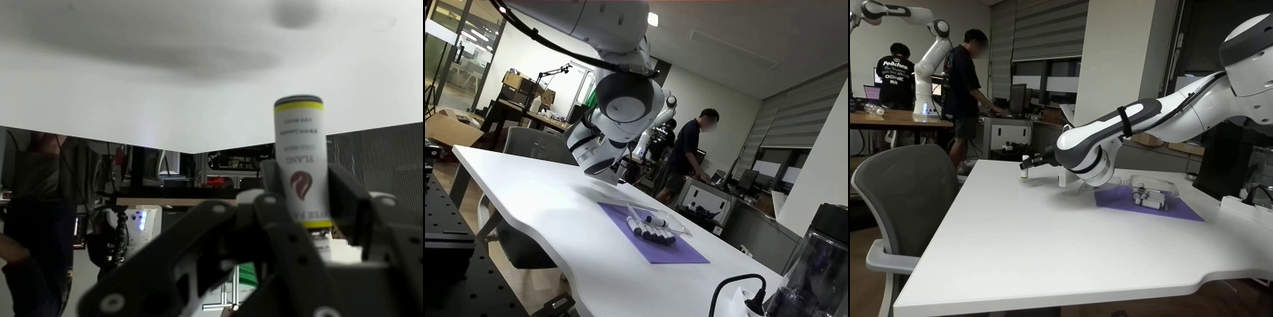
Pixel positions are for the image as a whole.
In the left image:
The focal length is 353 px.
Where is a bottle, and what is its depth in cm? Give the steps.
Location: (302, 161)
Edge pixels: (282, 180), (328, 177)
Apparent size = √((328 − 282)² + (180 − 177)²) = 46 px
Actual size ≈ 2.0 cm
Distance from the camera = focal length × actual size ÷ apparent size = 353 × 2.0 ÷ 46 = 15.3 cm
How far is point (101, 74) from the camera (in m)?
0.208
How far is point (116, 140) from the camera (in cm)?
41.0
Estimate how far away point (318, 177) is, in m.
0.151
